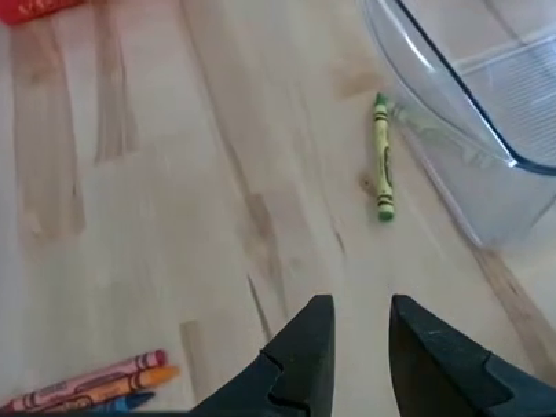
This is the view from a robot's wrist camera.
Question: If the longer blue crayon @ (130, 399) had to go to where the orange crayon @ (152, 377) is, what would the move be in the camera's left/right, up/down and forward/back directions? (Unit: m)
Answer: right by 0.010 metres, up by 0.010 metres, forward by 0.003 metres

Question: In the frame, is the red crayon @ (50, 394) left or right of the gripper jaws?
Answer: left

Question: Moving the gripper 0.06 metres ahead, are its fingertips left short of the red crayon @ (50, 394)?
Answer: yep

